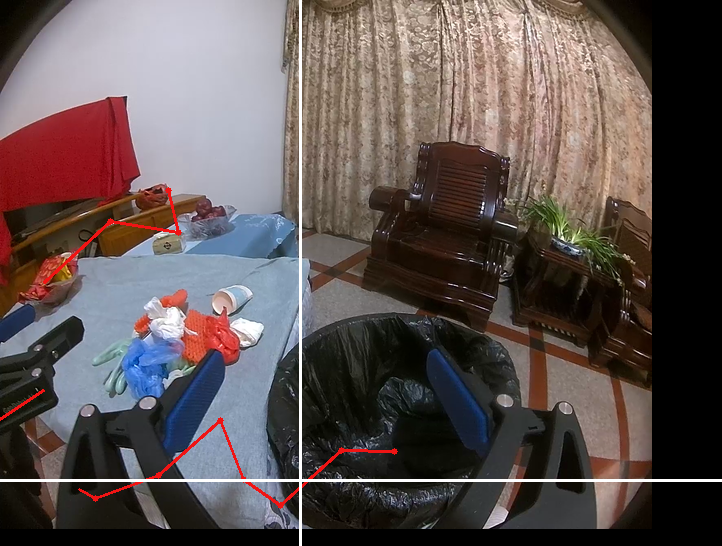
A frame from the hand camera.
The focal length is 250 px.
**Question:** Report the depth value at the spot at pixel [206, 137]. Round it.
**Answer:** The depth is 180 cm.

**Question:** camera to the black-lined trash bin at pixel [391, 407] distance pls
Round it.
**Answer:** Estimated at 42 cm.

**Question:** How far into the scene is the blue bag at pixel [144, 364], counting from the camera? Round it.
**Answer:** Estimated at 27 cm.

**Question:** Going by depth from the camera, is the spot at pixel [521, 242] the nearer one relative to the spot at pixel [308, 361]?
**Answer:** No

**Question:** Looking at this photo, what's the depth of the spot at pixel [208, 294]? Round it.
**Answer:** It's roughly 58 cm from the lens.

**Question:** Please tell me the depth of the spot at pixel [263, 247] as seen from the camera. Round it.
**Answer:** It's 105 cm away.

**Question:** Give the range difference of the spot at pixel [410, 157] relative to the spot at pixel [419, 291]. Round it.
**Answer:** My estimate is 48 cm.

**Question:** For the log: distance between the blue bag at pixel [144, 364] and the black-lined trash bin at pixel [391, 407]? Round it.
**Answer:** It comes to 43 cm.

